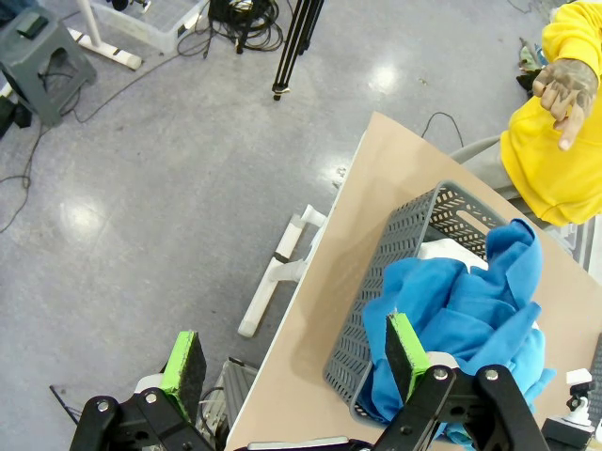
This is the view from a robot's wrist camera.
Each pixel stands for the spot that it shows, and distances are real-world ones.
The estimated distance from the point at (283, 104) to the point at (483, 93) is 1308 mm.
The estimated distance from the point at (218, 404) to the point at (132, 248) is 676 mm.
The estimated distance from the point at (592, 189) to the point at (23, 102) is 2014 mm.
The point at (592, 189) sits 572 mm from the camera.
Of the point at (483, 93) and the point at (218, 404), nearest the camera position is the point at (218, 404).
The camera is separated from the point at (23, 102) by 1066 mm.
